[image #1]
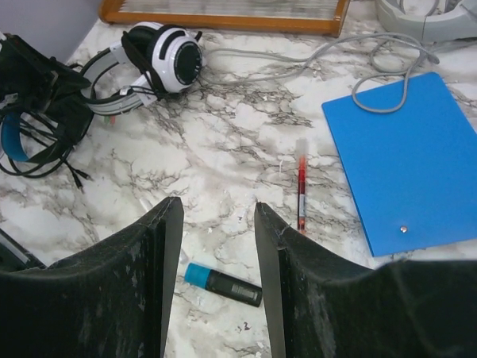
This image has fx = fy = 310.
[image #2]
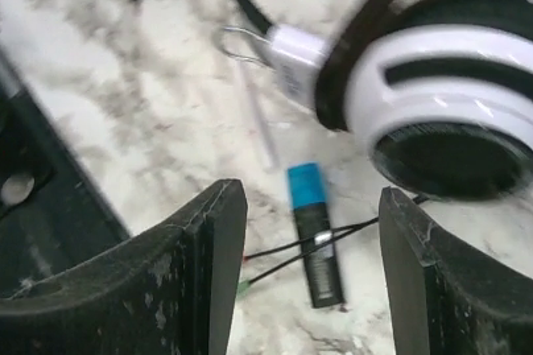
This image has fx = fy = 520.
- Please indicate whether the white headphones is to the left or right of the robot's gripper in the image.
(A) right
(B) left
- A
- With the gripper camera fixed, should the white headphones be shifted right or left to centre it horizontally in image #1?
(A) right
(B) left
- A
